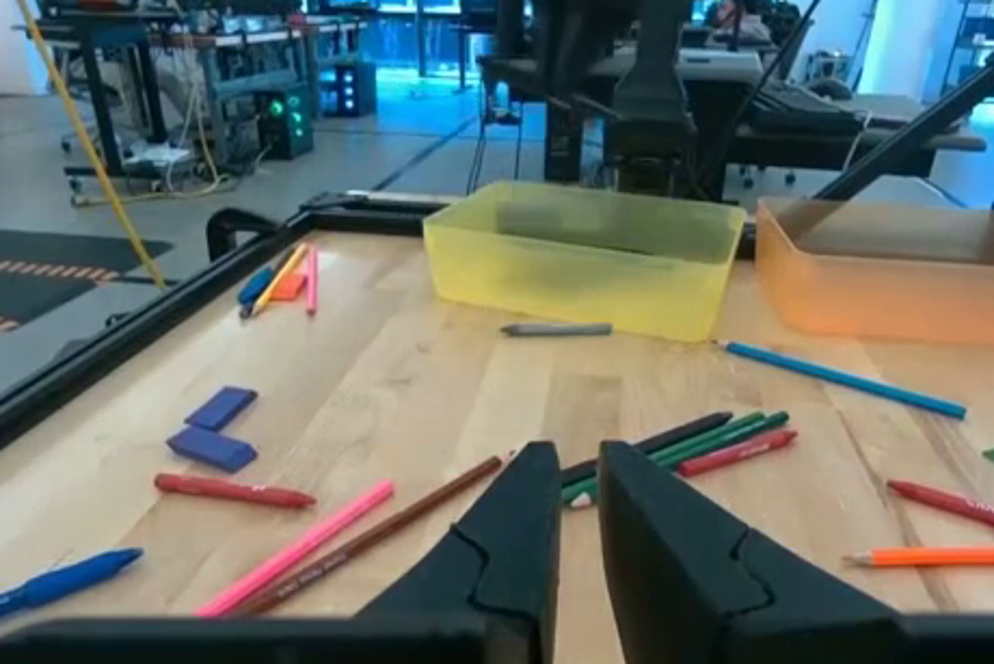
If the arm jogs its gripper a bit to the left in the camera image, does that move it toward or away from the blue eraser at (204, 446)? toward
If the blue eraser were moved to the opposite side of the gripper, would it then be to the left of the gripper from the camera's view? no
